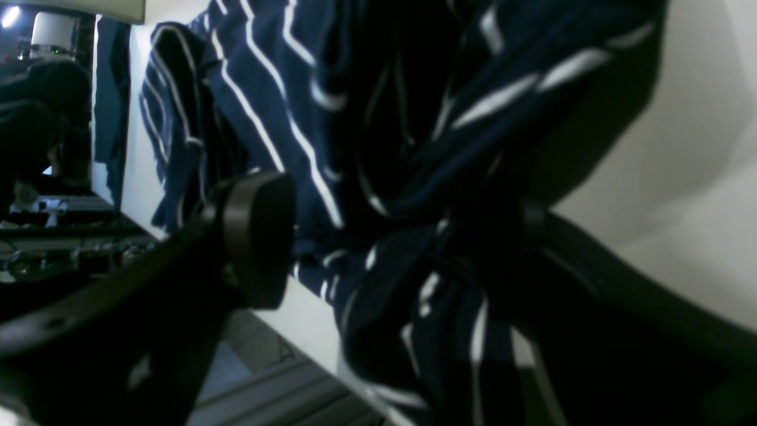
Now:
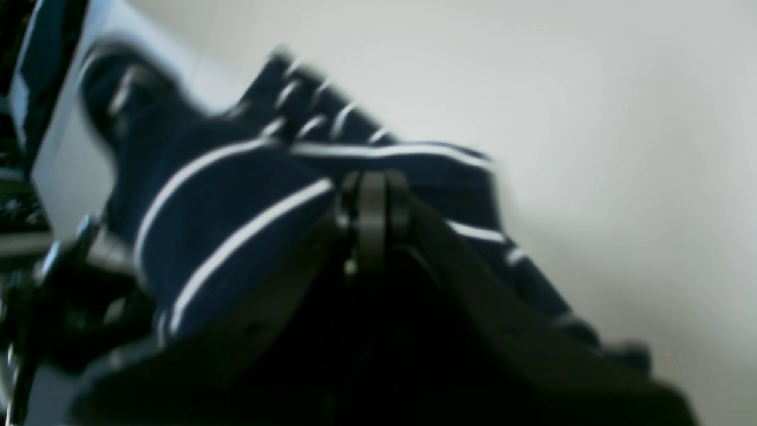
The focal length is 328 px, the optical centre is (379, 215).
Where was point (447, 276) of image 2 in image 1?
on the gripper
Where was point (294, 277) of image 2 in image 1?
on the gripper
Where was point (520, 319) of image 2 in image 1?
on the gripper
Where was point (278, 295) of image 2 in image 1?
on the gripper
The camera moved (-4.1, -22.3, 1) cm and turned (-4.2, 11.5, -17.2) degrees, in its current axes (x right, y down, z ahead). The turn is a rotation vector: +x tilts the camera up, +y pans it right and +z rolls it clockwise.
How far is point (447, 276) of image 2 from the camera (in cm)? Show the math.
Same point in image 1: it moves with the camera, so can't triangulate
Estimated depth ≈ 7.0 cm
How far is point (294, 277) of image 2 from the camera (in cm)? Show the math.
Same point in image 1: it moves with the camera, so can't triangulate
Estimated depth ≈ 7.2 cm
